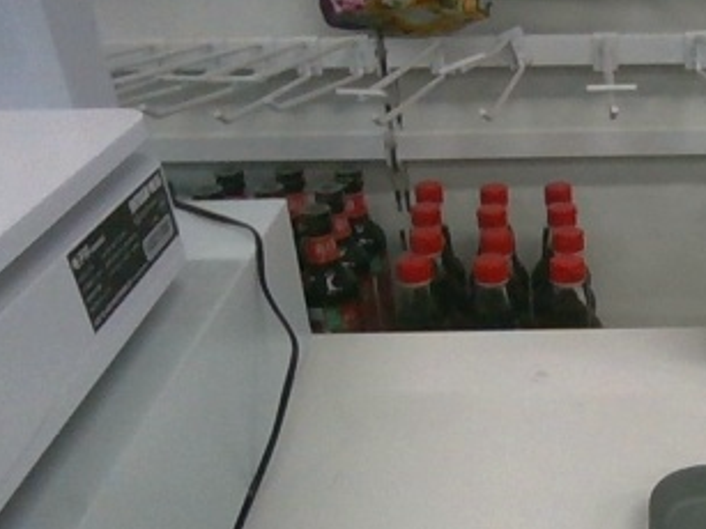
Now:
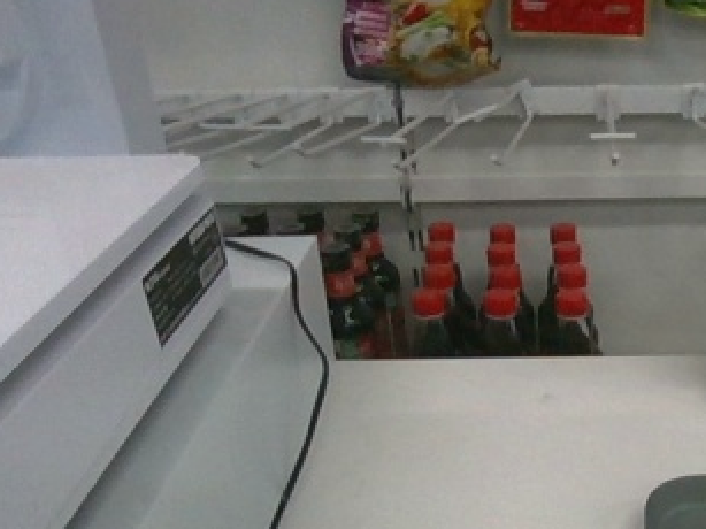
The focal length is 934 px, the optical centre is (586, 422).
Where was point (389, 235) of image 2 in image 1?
[374, 195]
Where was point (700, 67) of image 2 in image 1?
[704, 14]
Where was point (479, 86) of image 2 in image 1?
[467, 34]
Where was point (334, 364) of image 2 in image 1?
[307, 341]
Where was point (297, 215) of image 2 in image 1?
[276, 174]
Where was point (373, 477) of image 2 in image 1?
[351, 465]
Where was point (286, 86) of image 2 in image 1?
[260, 34]
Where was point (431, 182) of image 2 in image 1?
[417, 139]
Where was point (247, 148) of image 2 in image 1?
[216, 102]
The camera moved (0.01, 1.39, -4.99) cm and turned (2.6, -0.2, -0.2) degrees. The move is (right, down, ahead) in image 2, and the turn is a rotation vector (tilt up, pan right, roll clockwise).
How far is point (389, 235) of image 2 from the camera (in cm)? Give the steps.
In image 1: (374, 195)
Lens distortion: small
With the camera's turn undone = (374, 195) rotated by (-2.6, 0.2, 0.2) degrees = (380, 239)
Disparity in x = 380 - 389 = -9 px, too small to triangulate
Estimated depth ~ 109.4 cm
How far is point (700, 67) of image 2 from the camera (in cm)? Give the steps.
In image 1: (704, 14)
Lens distortion: small
With the camera's turn undone = (704, 14) rotated by (-2.6, 0.2, 0.2) degrees = (706, 64)
Disparity in x = 706 - 700 = 6 px, too small to triangulate
Estimated depth ~ 101.6 cm
